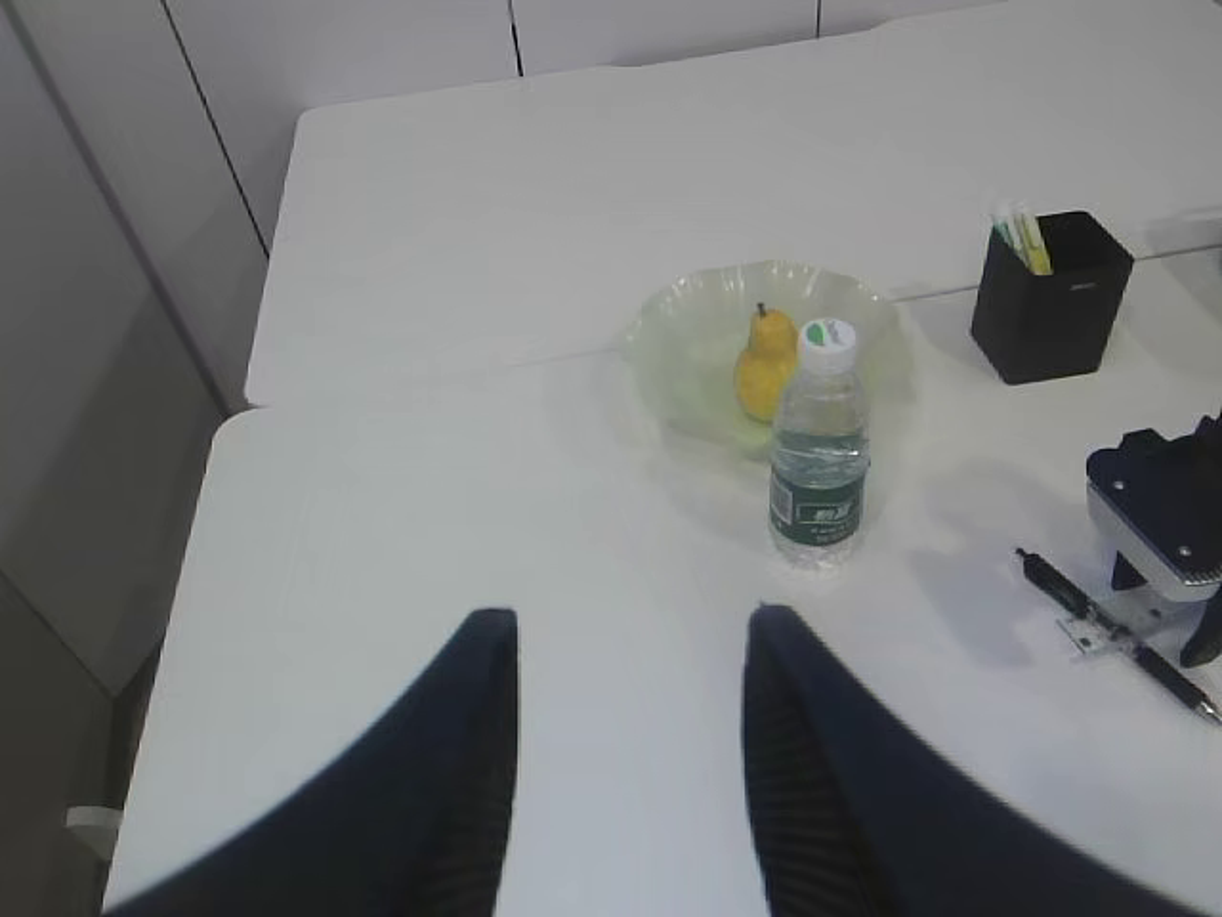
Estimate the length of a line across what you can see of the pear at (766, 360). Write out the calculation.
Real size ≈ 8.1 cm
Edge pixels: (748, 415), (783, 314)
Size in pixels = √((783 − 748)² + (415 − 314)²) = 107 px
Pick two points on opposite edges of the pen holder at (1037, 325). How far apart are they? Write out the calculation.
Real size ≈ 12.9 cm
Edge pixels: (1032, 380), (1069, 212)
Size in pixels = √((1069 − 1032)² + (380 − 212)²) = 172 px
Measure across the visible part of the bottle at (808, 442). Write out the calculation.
Real size ≈ 5.5 cm
Edge pixels: (774, 441), (868, 446)
Size in pixels = √((868 − 774)² + (446 − 441)²) = 94 px
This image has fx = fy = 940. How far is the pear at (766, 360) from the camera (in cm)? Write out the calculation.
Depth = focal length × real size ÷ size in pixels = 940 × 8.1 ÷ 107 = 71.2 cm
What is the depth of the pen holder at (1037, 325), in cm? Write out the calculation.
Depth = focal length × real size ÷ size in pixels = 940 × 12.9 ÷ 172 = 70.5 cm
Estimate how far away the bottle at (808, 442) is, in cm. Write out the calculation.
Depth = focal length × real size ÷ size in pixels = 940 × 5.5 ÷ 94 = 55.0 cm
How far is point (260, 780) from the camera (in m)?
0.551
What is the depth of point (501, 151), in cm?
110.3
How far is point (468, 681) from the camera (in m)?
0.096
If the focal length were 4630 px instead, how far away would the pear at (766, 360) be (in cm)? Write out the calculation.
Depth = focal length × real size ÷ size in pixels = 4630 × 8.1 ÷ 107 = 350.5 cm
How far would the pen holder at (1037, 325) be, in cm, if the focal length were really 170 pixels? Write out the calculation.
Depth = focal length × real size ÷ size in pixels = 170 × 12.9 ÷ 172 = 12.8 cm
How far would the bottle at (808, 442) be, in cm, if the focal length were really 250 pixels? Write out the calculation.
Depth = focal length × real size ÷ size in pixels = 250 × 5.5 ÷ 94 = 14.6 cm
